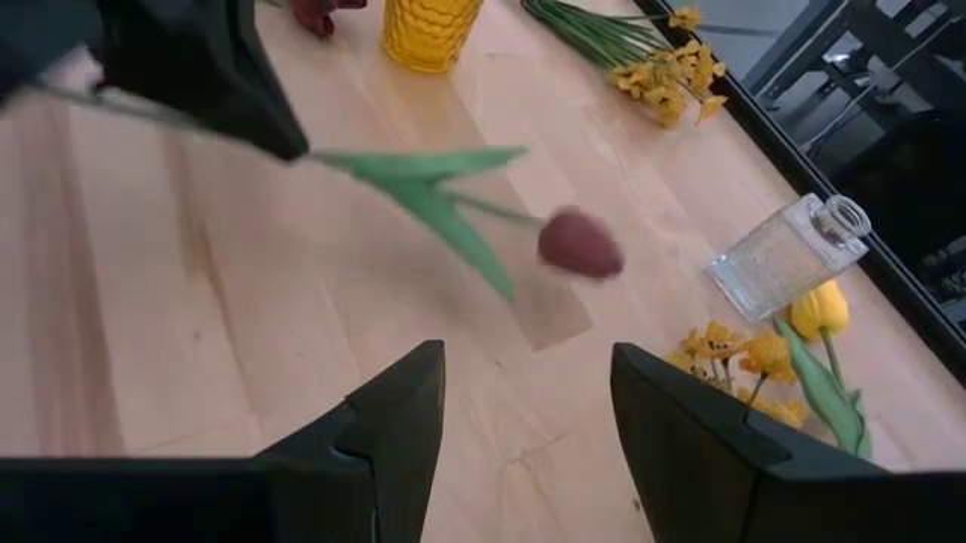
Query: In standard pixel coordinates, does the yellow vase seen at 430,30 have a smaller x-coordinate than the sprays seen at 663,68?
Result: yes
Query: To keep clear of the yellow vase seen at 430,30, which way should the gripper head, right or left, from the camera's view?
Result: right
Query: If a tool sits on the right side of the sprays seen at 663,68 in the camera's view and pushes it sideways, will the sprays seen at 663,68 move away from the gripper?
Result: no
